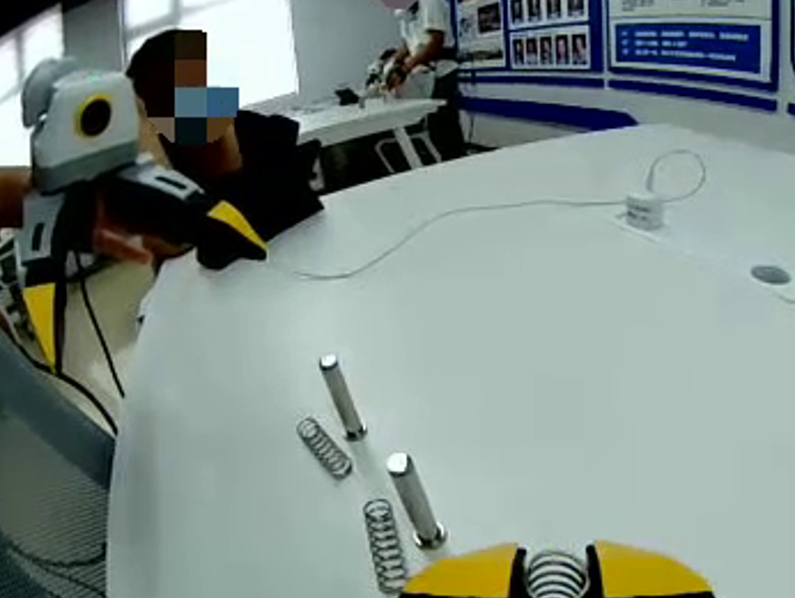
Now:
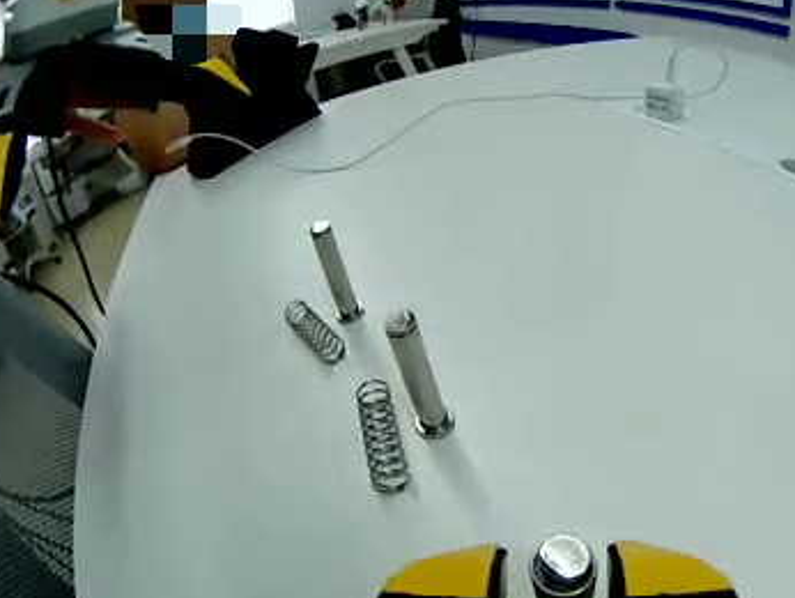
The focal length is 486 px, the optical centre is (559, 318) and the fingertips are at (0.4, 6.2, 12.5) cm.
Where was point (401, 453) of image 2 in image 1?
[402, 560]
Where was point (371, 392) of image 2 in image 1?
[376, 509]
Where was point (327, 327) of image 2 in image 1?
[336, 446]
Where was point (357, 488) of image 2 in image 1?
[364, 586]
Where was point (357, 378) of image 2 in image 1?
[363, 494]
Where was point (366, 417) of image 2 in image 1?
[372, 529]
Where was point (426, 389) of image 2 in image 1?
[422, 511]
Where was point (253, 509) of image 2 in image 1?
out of view
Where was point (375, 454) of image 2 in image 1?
[380, 560]
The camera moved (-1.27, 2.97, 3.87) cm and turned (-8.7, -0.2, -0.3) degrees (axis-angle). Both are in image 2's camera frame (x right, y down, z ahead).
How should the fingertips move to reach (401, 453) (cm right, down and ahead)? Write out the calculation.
In image 1: (402, 560)
Lens distortion: too large to triangulate
Estimated depth ≈ 18.1 cm
Right of the camera ≈ -6.3 cm
Down from the camera ≈ 5.4 cm
From the fingertips = (right, down, depth) - fingertips = (-6.3, 5.4, 18.1) - (0.4, 6.2, 12.5) = (-6.7, -0.8, 5.6) cm
Between the fingers? no
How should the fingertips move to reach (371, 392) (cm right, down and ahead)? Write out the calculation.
In image 1: (376, 509)
Lens distortion: too large to triangulate
Estimated depth ≈ 19.8 cm
Right of the camera ≈ -8.2 cm
Down from the camera ≈ 3.2 cm
From the fingertips = (right, down, depth) - fingertips = (-8.2, 3.2, 19.8) - (0.4, 6.2, 12.5) = (-8.6, -3.0, 7.3) cm
Between the fingers? no
